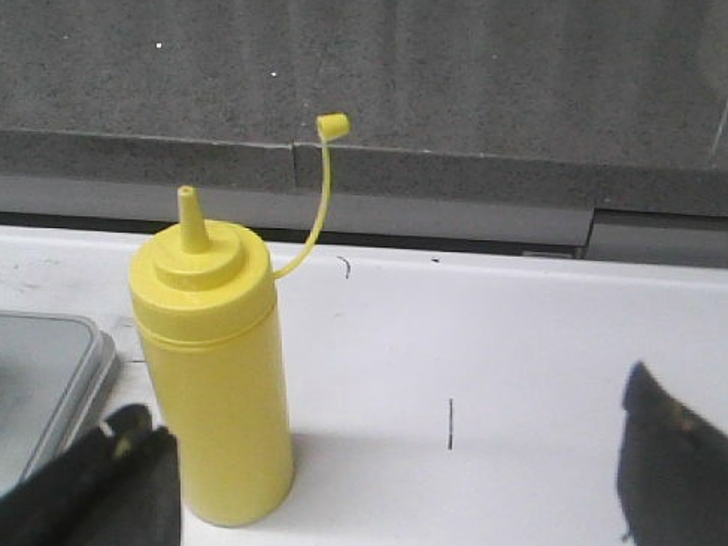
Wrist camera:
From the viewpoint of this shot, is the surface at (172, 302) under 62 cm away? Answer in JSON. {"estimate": true}
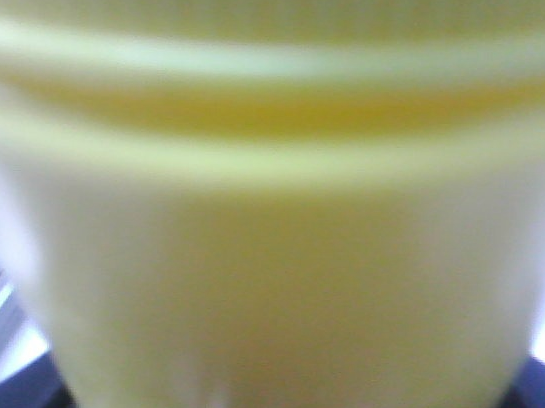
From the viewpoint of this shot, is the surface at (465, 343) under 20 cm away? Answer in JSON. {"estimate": true}
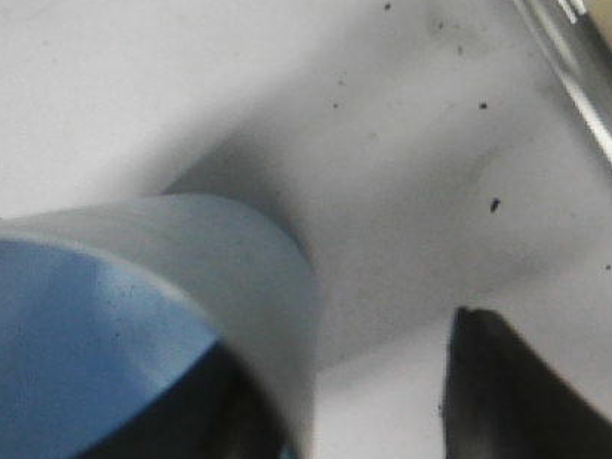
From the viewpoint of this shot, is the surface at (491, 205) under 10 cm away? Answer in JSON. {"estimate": false}
